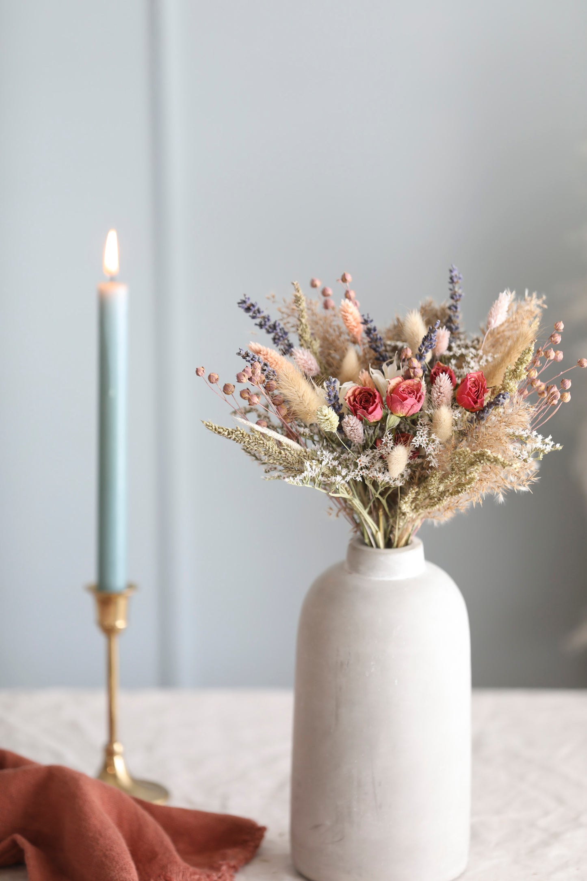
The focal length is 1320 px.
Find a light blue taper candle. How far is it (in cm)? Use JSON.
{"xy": [111, 425], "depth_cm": 96.6}
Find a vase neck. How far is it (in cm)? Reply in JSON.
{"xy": [385, 560], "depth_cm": 86.4}
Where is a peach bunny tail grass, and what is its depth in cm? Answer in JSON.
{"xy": [299, 393], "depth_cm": 81.0}
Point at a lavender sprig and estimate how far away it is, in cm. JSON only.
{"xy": [454, 299], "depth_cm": 86.7}
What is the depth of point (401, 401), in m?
0.794
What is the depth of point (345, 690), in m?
0.849
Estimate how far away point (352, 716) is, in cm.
84.9
